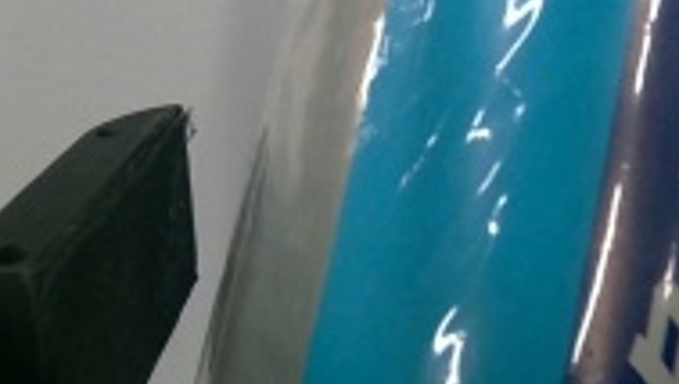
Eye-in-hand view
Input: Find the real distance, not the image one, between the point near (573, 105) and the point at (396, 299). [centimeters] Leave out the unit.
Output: 2.1
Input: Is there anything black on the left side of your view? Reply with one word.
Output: Yes
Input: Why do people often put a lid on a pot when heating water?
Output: A lid keeps the heat in, so the water boils sooner.
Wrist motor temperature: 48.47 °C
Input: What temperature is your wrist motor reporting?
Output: It's 48.47 °C.
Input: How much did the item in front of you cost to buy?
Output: I can't tell its price from the photo.
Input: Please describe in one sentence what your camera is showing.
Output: A black gripper finger is on the left, next to a shiny, plastic-covered item with grey, bright blue and dark bands, against a pale background.
